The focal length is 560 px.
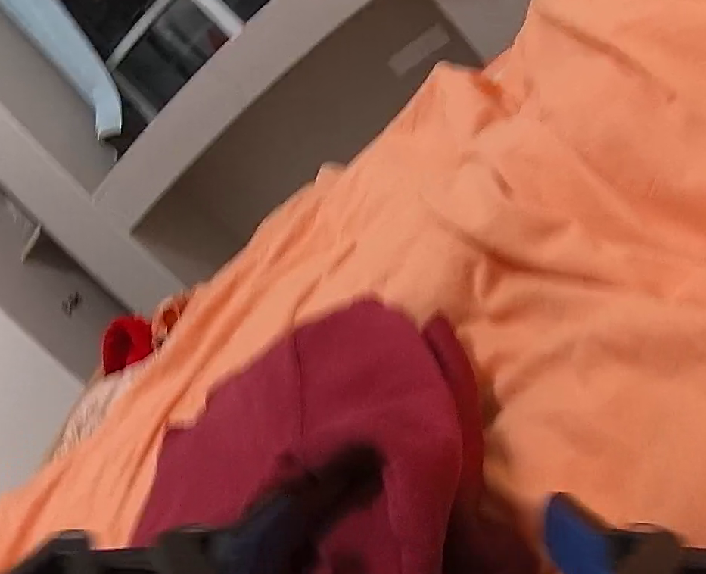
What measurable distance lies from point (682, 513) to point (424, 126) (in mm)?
492

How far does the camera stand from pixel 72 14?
2177mm

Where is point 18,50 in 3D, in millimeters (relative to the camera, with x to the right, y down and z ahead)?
(-1513, -1102, 2030)

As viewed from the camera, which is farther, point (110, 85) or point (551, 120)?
point (110, 85)

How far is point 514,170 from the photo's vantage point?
0.905 ft

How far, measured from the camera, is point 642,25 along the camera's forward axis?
0.820 feet

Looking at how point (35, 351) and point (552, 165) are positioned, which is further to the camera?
point (35, 351)

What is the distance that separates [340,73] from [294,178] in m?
0.514

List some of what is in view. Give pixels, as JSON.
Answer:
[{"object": "garment", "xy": [351, 386]}]

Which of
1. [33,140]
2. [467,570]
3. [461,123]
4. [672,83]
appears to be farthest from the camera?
[33,140]

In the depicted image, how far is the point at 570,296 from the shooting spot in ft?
0.709

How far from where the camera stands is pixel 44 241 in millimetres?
2344

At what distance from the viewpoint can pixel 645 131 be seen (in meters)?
0.229

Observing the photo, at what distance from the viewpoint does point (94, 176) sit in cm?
208.1

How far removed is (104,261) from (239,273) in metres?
1.680

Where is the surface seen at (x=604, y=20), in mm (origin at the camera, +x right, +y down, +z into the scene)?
(140, -162, 280)

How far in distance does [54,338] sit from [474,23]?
2.006 m

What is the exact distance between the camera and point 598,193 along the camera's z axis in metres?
0.231
